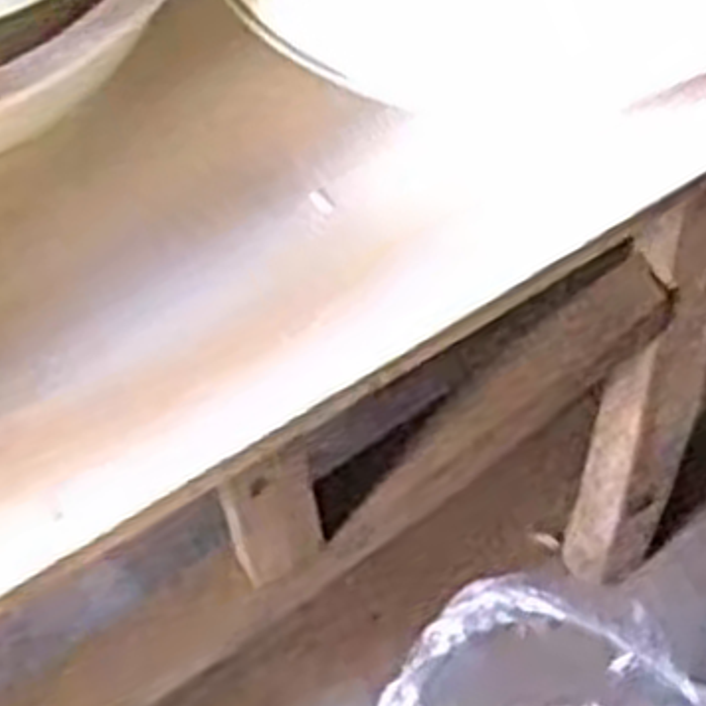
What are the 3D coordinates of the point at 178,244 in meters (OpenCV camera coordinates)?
(-0.050, -0.031, 0.462)

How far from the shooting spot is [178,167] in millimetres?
466

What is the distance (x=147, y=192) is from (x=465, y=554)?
1.762 feet

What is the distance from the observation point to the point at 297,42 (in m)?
0.45

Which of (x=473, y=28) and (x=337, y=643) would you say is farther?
(x=337, y=643)

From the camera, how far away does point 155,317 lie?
455mm

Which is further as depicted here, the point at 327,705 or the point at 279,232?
the point at 327,705

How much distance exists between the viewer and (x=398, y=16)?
0.45 metres

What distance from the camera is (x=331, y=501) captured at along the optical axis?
608mm

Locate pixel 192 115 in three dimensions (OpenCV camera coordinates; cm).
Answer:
(-4.6, -6.9, 46.7)

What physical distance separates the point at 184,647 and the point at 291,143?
0.23 meters

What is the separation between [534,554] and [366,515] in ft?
1.18

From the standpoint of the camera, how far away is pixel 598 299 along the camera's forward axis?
0.66 metres

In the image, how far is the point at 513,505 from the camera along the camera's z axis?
96.1 centimetres

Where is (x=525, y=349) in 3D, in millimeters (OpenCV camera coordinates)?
(71, -2, 643)

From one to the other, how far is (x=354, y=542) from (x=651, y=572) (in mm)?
352

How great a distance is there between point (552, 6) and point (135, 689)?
0.31 metres

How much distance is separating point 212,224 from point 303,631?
529mm

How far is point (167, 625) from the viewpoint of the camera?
609 millimetres

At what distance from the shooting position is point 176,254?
461 mm
